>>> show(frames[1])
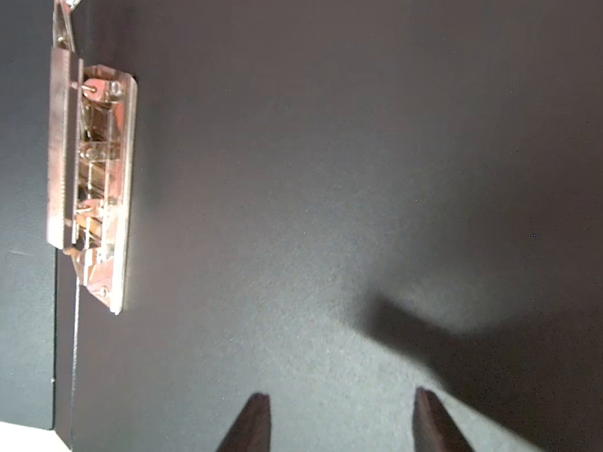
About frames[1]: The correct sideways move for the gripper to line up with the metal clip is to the left.
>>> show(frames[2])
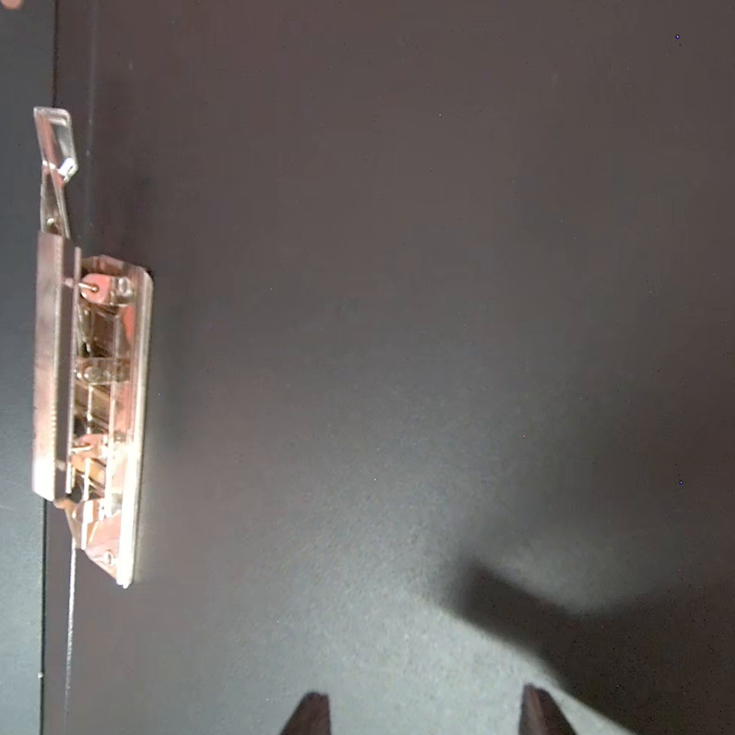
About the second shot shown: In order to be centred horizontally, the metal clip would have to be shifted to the right.
